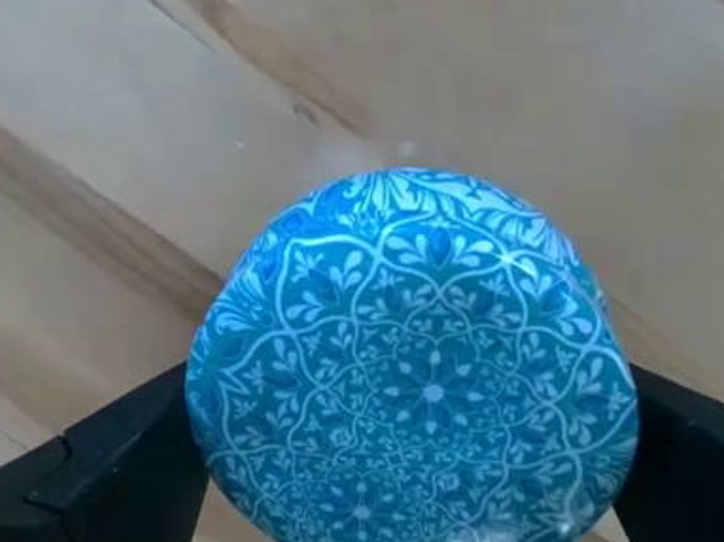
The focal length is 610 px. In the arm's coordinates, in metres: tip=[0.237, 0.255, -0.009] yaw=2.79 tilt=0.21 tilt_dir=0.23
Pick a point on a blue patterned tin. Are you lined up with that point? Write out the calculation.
Blue patterned tin: pixel (411, 376)
Going straight down, the gripper lands at: (410, 374)
Offset right in the image ≈ 0.002 m
Offset up in the image ≈ 0.020 m
Image right, in the arm's axes = (cos(yaw), sin(yaw)) = (cos(2.79), sin(2.79)) = (-0.939, 0.344)
Image up, in the arm's axes = (-sin(yaw), cos(yaw)) = (-0.344, -0.939)
Move = offset right · image right + offset up · image up = 0.002 · (-0.939, 0.344) + 0.020 · (-0.344, -0.939) = (-0.009, -0.018) m
Goal = tip + move = (0.237, 0.255) + (-0.009, -0.018) = (0.228, 0.237) m
Distance to move = √((-0.009)² + (-0.018)²) = 0.02012 m
Lined up (within 0.02 m)? 0.02012 ≥ 0.02, so no
